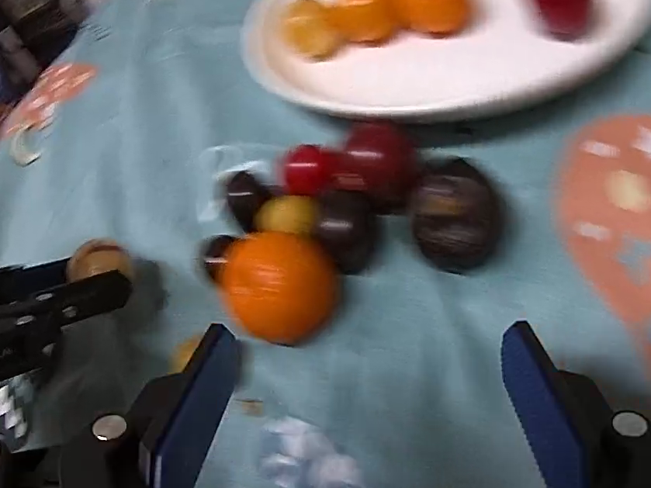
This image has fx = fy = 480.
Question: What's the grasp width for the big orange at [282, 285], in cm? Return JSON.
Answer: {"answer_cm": 4.7}

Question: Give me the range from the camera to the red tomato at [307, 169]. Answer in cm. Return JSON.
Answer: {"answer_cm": 21.7}

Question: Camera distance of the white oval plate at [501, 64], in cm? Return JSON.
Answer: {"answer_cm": 23.7}

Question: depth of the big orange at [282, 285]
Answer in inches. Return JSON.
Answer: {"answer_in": 6.7}

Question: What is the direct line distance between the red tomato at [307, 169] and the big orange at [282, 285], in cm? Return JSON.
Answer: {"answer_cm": 6.5}

